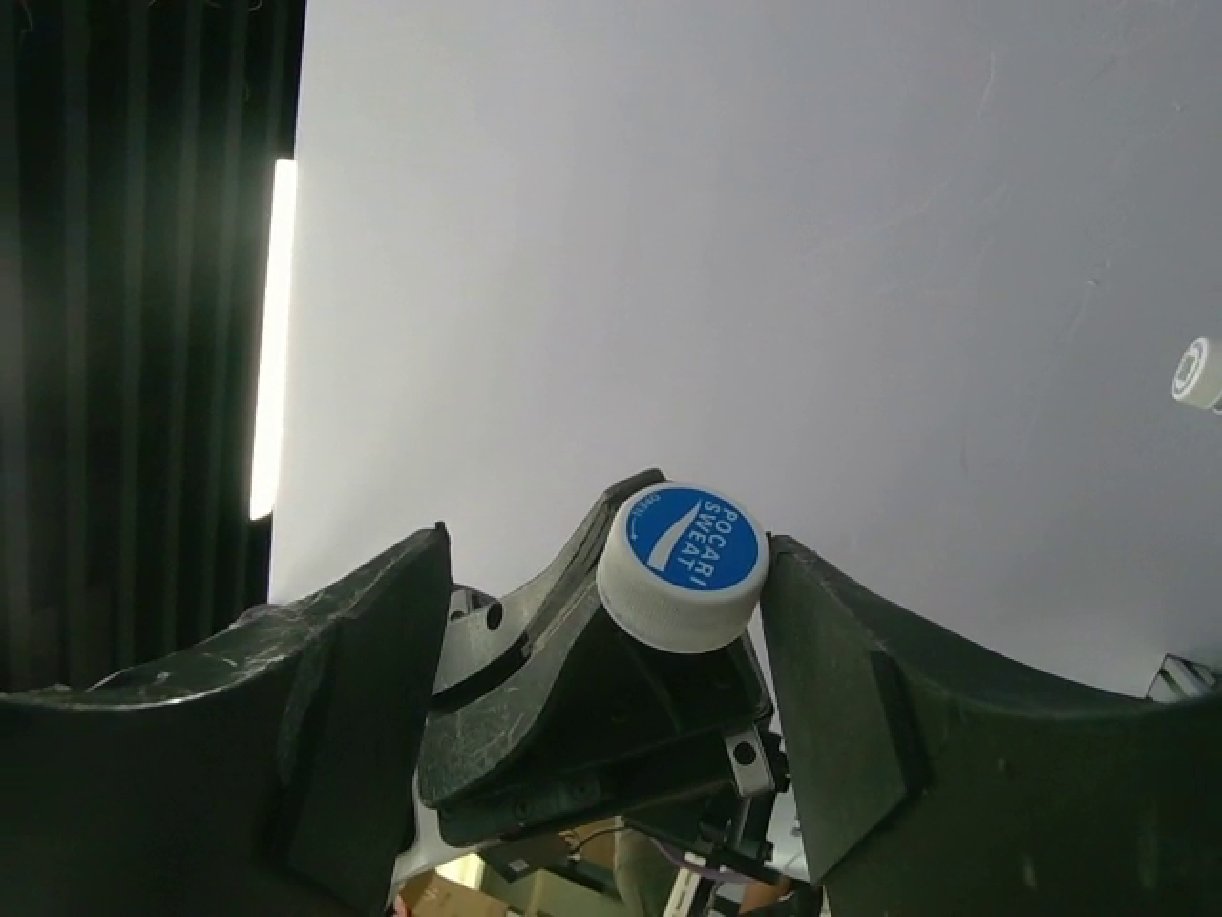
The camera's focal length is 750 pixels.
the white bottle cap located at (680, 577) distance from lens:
13cm.
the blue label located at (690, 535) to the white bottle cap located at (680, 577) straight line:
1cm.
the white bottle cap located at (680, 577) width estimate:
3cm.
